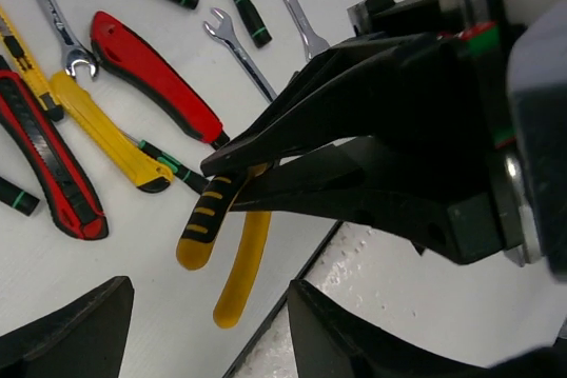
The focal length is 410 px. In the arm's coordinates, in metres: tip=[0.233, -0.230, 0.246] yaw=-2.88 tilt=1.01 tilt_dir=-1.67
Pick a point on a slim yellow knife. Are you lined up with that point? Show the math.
Slim yellow knife: pixel (19, 51)
Going straight down, the gripper lands at: (89, 266)
Offset right in the picture ≈ -0.058 m
Offset up in the picture ≈ 0.165 m
Picture right, in the arm's axes = (cos(yaw), sin(yaw)) = (cos(-2.88), sin(-2.88)) = (-0.966, -0.259)
Picture up, in the arm's axes = (-sin(yaw), cos(yaw)) = (0.259, -0.966)
Move = offset right × picture right + offset up × picture up = -0.058 × (-0.966, -0.259) + 0.165 × (0.259, -0.966) = (0.099, -0.144) m
New position = tip + move = (0.233, -0.230) + (0.099, -0.144) = (0.332, -0.374) m
Length of the move = √(0.099² + (-0.144)²) = 0.175 m
Lined up (within 0.02 m)? 0.175 ≥ 0.02, so no
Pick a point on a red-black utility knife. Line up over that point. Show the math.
Red-black utility knife: pixel (45, 150)
Going straight down, the gripper lands at: (89, 266)
Offset right in the picture ≈ -0.038 m
Offset up in the picture ≈ 0.090 m
Picture right, in the arm's axes = (cos(yaw), sin(yaw)) = (cos(-2.88), sin(-2.88)) = (-0.966, -0.259)
Picture up, in the arm's axes = (-sin(yaw), cos(yaw)) = (0.259, -0.966)
Move = offset right × picture right + offset up × picture up = -0.038 × (-0.966, -0.259) + 0.090 × (0.259, -0.966) = (0.060, -0.077) m
New position = tip + move = (0.233, -0.230) + (0.060, -0.077) = (0.293, -0.307) m
Length of the move = √(0.060² + (-0.077)²) = 0.098 m
Lined up already (within 0.02 m)? 0.098 ≥ 0.02, so no
